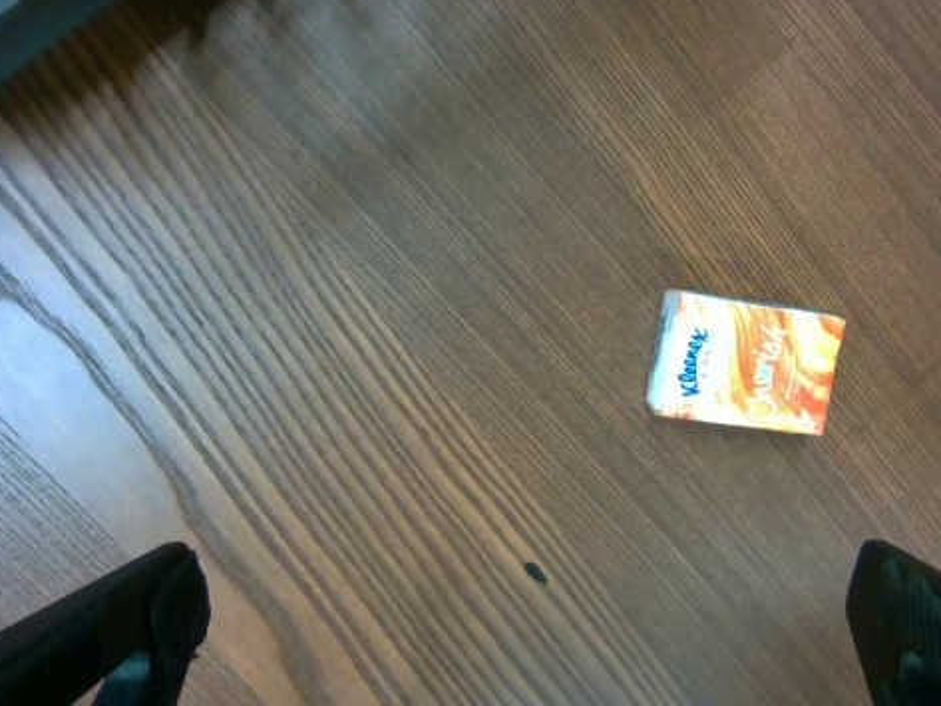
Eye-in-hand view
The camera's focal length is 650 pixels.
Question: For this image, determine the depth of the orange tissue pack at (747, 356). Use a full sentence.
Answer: From where the picture was taken, the orange tissue pack at (747, 356) is about 10.4 inches away.

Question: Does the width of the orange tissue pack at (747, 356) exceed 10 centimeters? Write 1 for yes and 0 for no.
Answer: 0

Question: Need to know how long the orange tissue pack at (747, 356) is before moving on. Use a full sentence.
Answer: The overall length of the orange tissue pack at (747, 356) works out to 2.9 inches.

